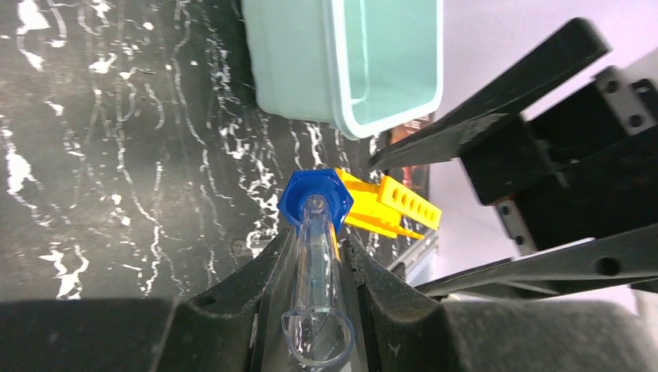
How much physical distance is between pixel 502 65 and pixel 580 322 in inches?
30.33

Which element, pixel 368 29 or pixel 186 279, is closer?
pixel 186 279

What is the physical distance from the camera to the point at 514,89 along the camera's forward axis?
169 millimetres

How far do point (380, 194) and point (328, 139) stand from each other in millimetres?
113

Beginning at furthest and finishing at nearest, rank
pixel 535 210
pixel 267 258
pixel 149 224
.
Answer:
pixel 149 224
pixel 535 210
pixel 267 258

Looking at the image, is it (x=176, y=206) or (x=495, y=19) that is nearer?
(x=176, y=206)

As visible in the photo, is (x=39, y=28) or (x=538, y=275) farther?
(x=39, y=28)

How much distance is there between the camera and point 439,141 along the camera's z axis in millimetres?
186

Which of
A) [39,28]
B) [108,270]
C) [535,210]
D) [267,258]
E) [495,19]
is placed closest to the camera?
[267,258]

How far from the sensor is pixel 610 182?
0.16m

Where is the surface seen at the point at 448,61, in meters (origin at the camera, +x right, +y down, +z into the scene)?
(0.276, -0.280, 0.730)

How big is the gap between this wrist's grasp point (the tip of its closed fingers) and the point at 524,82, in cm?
12.7

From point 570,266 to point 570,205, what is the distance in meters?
0.04

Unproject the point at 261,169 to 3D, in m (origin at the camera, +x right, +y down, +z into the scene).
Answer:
(-0.075, -0.024, 0.409)

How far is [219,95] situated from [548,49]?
292mm

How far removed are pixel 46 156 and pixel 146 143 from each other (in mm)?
74

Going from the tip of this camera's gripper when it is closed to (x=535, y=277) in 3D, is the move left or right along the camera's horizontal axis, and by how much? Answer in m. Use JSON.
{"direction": "right", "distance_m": 0.100}

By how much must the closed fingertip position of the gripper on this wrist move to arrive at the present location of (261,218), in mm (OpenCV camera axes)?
(-74, 19, 272)

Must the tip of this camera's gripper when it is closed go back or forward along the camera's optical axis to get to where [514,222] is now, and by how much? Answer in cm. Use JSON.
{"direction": "forward", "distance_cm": 5.6}

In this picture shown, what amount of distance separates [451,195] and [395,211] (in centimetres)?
35.0

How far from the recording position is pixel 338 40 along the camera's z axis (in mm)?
266

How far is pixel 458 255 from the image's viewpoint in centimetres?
87.5

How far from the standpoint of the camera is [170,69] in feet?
1.01

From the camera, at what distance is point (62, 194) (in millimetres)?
259

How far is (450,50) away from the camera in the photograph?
0.72 m

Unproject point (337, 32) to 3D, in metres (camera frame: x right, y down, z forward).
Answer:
(0.011, -0.124, 0.264)

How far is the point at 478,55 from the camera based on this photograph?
693mm
